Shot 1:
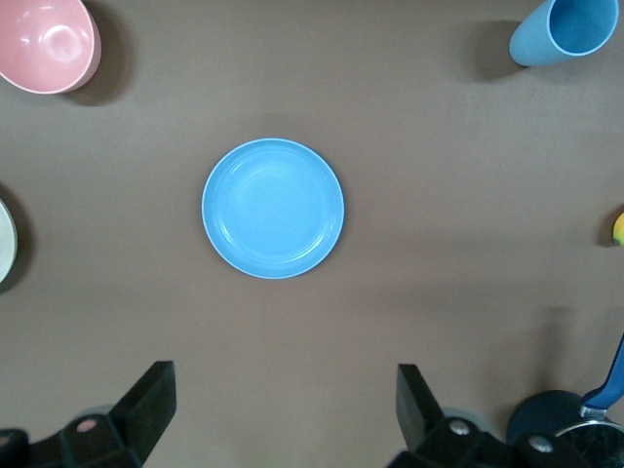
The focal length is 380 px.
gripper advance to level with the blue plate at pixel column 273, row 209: 39.3 cm
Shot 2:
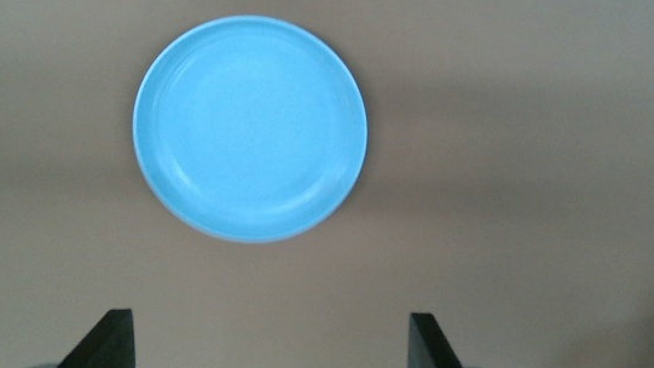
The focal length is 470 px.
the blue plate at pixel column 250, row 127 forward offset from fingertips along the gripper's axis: 26.2 cm
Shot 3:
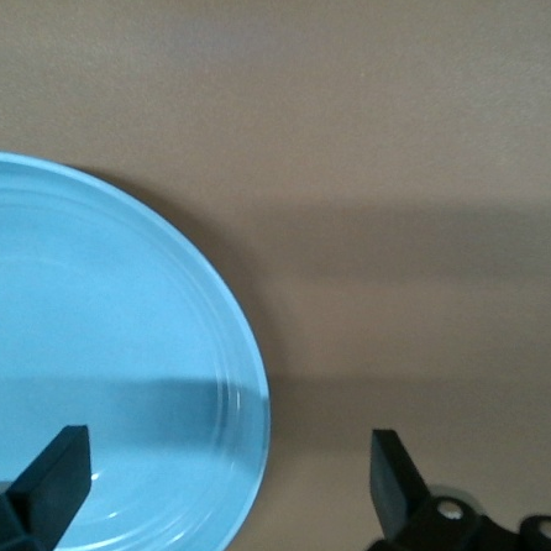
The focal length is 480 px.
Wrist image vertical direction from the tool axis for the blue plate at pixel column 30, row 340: up
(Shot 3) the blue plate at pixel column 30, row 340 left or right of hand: left
